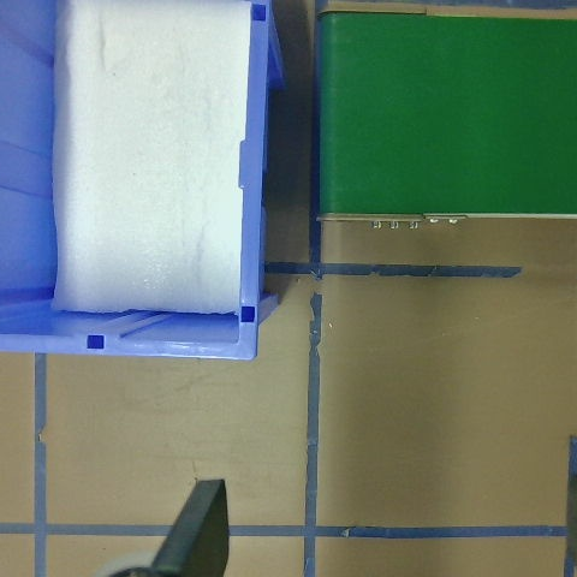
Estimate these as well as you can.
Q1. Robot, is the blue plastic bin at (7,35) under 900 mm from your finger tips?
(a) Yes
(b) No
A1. a

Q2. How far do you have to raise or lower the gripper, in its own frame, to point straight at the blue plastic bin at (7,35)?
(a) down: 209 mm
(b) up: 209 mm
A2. b

